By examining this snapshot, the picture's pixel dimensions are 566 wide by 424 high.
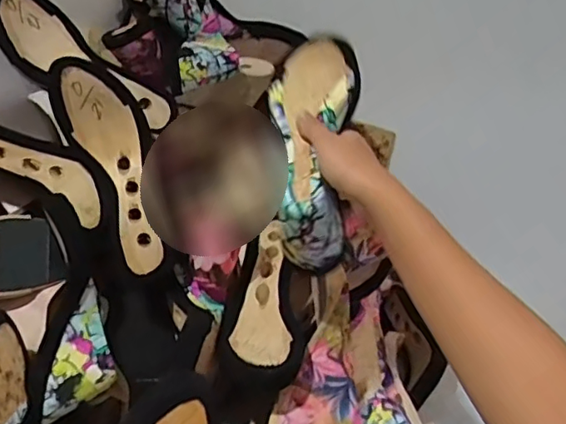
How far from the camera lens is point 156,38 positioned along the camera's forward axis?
0.70m

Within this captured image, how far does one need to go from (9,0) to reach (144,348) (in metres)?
0.44

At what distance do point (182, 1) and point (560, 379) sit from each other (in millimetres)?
579

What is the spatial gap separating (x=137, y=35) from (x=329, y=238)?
1.204 feet

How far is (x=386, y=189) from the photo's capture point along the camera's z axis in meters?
0.43

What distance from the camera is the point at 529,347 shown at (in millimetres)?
357

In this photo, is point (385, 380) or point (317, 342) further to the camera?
point (385, 380)

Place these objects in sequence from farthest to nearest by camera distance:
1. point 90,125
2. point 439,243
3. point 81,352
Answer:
point 90,125
point 81,352
point 439,243

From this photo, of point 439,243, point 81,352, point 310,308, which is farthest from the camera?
point 310,308

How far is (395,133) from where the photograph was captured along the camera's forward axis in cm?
89.2

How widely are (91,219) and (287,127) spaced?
0.26m

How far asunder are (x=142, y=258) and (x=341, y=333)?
0.738ft

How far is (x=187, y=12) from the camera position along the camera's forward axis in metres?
0.70

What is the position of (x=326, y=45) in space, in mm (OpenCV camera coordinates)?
(43, -166, 560)

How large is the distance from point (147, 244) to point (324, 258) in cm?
19.8

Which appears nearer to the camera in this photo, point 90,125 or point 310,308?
point 90,125

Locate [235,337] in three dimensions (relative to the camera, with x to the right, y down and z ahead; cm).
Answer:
(-4.8, 12.7, 56.5)

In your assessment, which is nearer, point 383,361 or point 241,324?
point 241,324

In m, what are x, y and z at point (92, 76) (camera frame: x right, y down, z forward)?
(-0.205, -0.146, 0.606)

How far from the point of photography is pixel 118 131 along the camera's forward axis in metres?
0.63

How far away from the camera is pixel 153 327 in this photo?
0.66m

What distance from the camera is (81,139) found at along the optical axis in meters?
0.62

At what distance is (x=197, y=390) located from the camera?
411 millimetres
